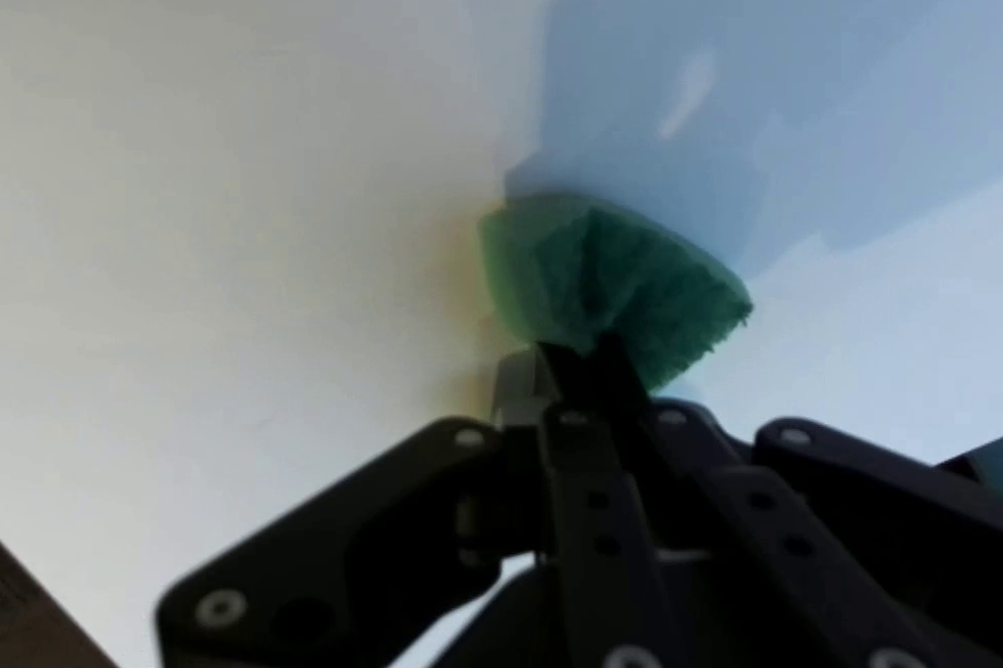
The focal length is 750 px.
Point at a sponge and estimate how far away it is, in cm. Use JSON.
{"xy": [679, 287], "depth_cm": 15.9}
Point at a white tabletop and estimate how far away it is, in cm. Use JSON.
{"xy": [189, 240], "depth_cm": 16.3}
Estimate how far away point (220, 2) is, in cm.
14.6
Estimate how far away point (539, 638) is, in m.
0.083
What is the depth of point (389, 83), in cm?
15.4
